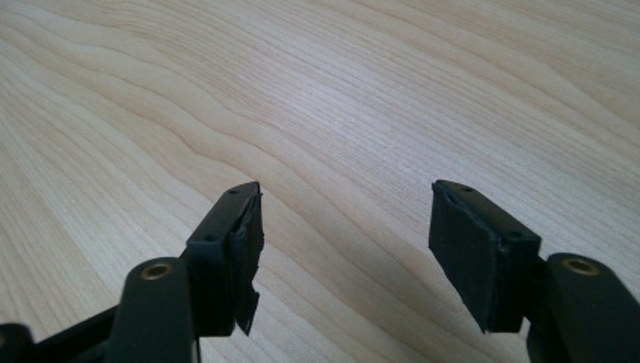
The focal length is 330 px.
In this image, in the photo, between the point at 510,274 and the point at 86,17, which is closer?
the point at 510,274

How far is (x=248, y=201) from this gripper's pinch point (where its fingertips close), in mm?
37

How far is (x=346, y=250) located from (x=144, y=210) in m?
0.10

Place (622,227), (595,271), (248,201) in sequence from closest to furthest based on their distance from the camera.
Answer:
(595,271) < (248,201) < (622,227)

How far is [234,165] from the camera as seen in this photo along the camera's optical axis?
0.508 ft

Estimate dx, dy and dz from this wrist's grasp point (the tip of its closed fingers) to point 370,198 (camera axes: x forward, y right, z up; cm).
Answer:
(2.7, 1.3, 0.1)

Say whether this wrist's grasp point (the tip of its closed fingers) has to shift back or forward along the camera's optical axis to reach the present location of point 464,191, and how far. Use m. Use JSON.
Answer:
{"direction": "back", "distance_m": 0.024}

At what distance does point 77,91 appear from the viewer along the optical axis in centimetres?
18.9

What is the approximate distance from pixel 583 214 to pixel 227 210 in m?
0.13

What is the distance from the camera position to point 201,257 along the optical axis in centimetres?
6.7

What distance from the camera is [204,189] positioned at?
6.01 inches

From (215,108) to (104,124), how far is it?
0.06 m

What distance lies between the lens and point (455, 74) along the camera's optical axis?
0.15 meters

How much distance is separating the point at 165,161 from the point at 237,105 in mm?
45

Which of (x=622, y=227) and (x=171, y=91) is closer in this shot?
(x=622, y=227)

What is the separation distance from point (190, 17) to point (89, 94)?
7.4 cm

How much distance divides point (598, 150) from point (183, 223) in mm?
178

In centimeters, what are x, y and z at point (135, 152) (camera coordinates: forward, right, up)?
(16.7, -9.4, 1.6)

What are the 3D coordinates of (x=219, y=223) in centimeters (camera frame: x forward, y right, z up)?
(7.4, -2.2, -0.9)

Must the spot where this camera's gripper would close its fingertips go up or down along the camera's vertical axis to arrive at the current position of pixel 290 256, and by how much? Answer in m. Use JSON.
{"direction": "down", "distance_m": 0.022}

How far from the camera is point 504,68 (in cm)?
15.1

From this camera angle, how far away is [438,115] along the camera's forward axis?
148 millimetres

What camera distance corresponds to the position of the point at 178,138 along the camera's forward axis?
0.17 meters

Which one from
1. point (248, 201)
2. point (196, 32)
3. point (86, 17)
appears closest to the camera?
point (248, 201)

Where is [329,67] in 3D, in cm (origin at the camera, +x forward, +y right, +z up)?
(16.7, 0.6, 5.9)

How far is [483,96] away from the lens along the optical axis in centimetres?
14.8

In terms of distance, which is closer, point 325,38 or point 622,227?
point 622,227
